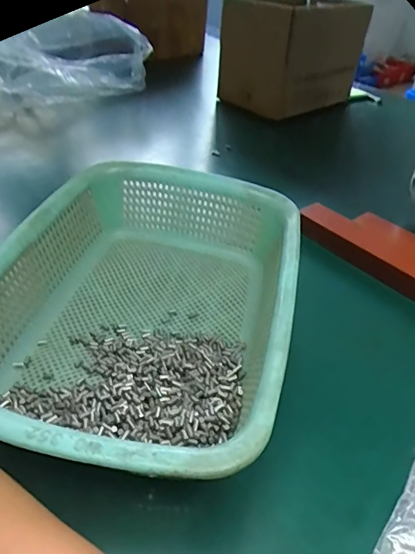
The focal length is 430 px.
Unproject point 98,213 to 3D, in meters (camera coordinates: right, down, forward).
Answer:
(-0.112, -0.065, 0.441)

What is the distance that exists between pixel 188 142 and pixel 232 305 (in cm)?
117.9

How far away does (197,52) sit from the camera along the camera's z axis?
1177mm

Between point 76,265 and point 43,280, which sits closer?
point 43,280

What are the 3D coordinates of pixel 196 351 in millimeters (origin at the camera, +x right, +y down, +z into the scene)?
(-9, 61, 356)

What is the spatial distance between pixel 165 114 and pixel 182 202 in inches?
33.97

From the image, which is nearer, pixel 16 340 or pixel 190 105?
pixel 16 340

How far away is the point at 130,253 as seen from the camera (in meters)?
0.457

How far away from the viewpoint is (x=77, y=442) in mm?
215

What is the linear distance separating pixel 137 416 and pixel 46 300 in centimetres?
14.5

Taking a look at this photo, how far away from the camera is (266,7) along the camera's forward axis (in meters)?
0.709

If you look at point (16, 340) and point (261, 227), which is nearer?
point (16, 340)

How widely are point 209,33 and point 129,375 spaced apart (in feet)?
3.578

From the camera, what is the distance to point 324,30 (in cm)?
79.6

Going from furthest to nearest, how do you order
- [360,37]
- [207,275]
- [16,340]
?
[360,37] → [207,275] → [16,340]

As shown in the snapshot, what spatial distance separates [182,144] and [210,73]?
26.2cm

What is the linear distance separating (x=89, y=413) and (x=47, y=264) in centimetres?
14.7

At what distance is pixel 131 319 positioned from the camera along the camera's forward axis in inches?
15.25

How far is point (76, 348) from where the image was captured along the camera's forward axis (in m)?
0.350

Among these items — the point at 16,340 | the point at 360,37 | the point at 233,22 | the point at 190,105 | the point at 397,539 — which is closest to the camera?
the point at 397,539

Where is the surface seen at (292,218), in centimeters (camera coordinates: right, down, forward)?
(7.7, -5.4, 39.1)

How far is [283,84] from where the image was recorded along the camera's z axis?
799mm

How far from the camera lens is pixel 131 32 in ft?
2.702
